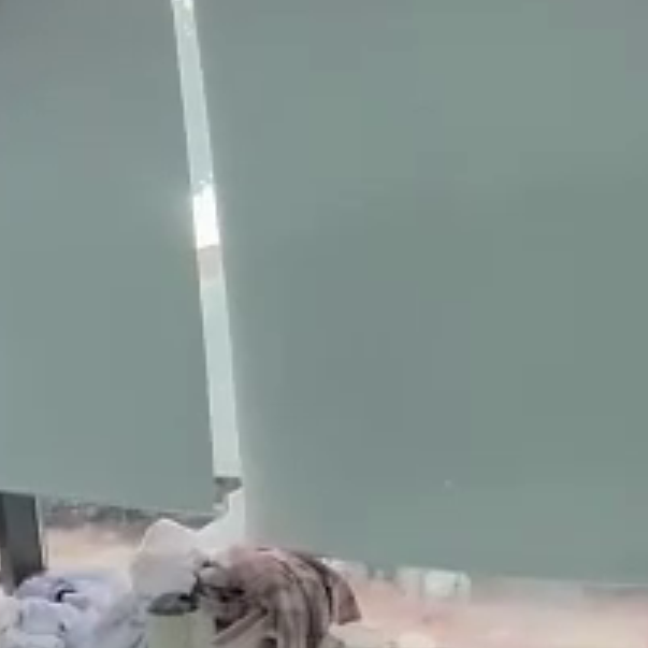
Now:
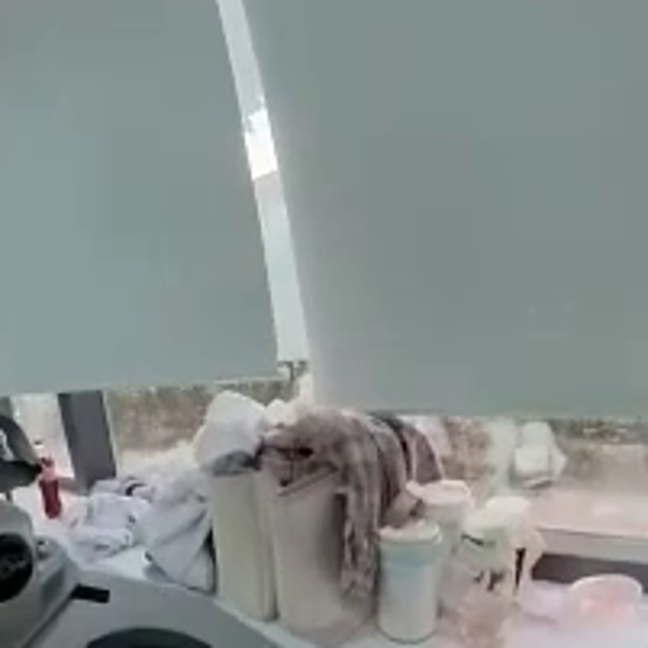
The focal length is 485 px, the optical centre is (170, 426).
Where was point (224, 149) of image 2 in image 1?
[179, 293]
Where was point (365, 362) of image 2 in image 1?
[296, 496]
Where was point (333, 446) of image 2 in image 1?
[265, 592]
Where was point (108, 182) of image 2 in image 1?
[60, 297]
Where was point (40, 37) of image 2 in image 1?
[7, 134]
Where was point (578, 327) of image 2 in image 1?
[488, 499]
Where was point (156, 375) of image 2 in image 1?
[92, 494]
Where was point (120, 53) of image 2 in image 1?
[87, 173]
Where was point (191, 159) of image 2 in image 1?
[146, 295]
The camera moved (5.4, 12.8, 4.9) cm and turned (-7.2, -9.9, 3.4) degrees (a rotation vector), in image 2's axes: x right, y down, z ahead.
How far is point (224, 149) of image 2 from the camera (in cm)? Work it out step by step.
In image 1: (179, 293)
Lens distortion: too large to triangulate
Depth by eye ≈ 81.1 cm
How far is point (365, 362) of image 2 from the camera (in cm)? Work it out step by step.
In image 1: (296, 496)
Lens distortion: too large to triangulate
Depth by eye ≈ 74.7 cm
